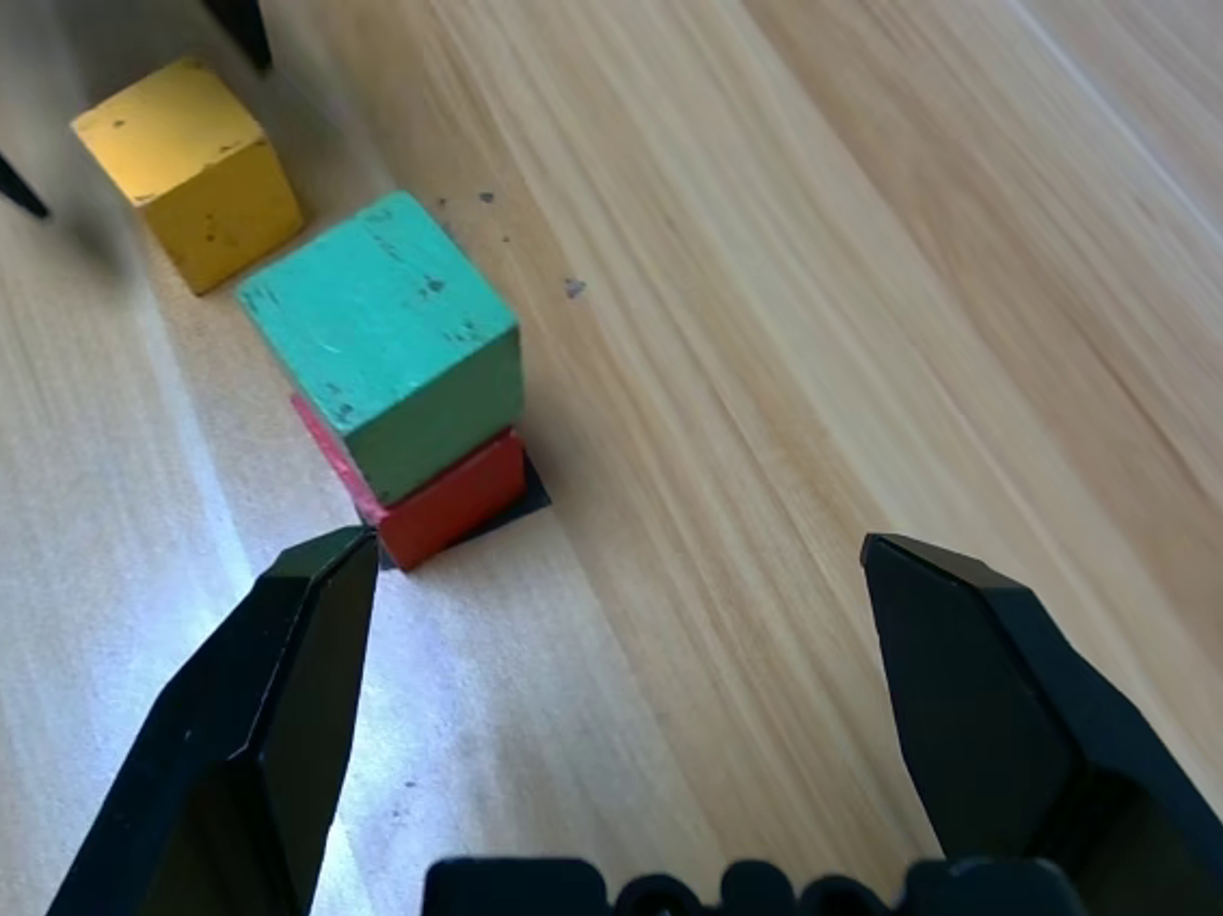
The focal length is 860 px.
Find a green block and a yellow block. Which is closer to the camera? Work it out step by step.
Green block: at (392, 333), depth ≈ 16.1 cm
Yellow block: at (176, 139), depth ≈ 23.1 cm
Comparison: 16.1 < 23.1
Closer: green block
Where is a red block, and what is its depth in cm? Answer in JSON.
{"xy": [482, 485], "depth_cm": 21.0}
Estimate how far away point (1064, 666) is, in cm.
9.0
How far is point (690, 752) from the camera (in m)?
0.206
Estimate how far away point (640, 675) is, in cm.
21.3
